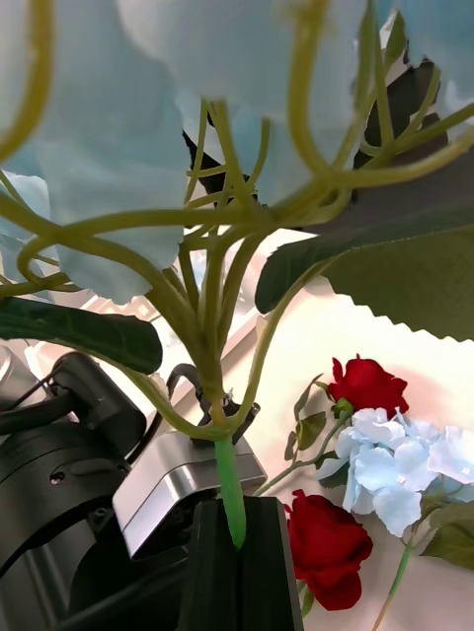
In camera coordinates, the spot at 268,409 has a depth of 51.1 cm.
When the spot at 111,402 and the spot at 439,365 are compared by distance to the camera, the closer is the spot at 111,402.
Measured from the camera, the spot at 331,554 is 31.9 cm away.
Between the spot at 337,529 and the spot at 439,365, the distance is 23.1 cm.
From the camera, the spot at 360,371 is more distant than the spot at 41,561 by 25.8 cm.
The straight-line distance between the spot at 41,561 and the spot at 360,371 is 33.4 cm.
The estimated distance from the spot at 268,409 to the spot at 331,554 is 20.9 cm.
